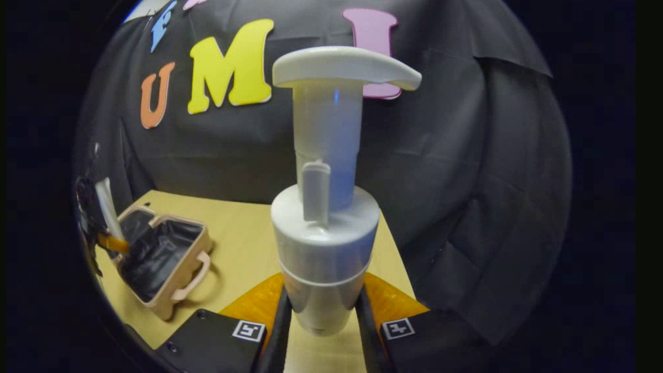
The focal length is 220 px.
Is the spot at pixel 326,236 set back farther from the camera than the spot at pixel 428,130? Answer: No.
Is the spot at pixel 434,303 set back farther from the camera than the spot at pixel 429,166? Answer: Yes.
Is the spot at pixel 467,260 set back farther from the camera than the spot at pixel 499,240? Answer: Yes.
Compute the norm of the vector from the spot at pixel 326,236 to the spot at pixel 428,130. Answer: approx 671 millimetres
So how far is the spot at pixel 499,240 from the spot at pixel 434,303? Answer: About 494 millimetres.
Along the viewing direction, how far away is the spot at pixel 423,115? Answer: About 607 millimetres.
